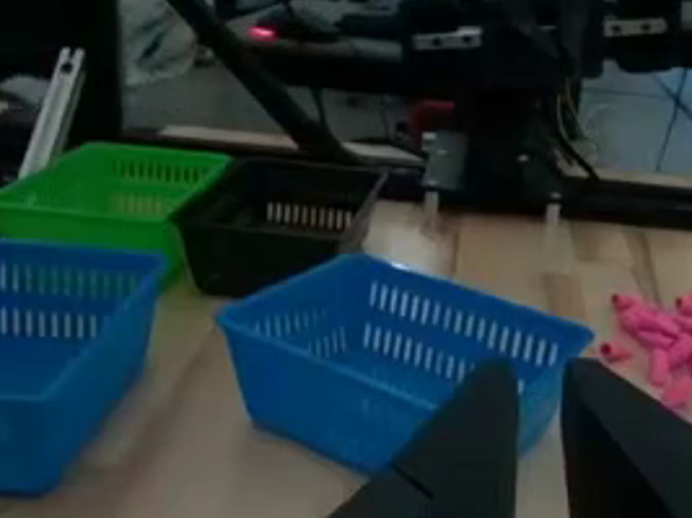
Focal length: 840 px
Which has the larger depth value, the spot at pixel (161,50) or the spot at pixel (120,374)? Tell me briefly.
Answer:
The spot at pixel (161,50), I'd say.
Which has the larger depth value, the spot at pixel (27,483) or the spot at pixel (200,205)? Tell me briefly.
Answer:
The spot at pixel (200,205), I'd say.
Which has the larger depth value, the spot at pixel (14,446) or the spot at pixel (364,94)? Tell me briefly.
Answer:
The spot at pixel (364,94), I'd say.
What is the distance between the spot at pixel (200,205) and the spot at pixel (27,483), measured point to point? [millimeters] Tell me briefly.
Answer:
It's about 250mm.
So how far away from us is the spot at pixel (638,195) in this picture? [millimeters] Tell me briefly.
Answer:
Somewhere near 756mm.
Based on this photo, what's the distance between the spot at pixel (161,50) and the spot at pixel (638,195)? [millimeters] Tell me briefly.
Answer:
They're about 4506mm apart.
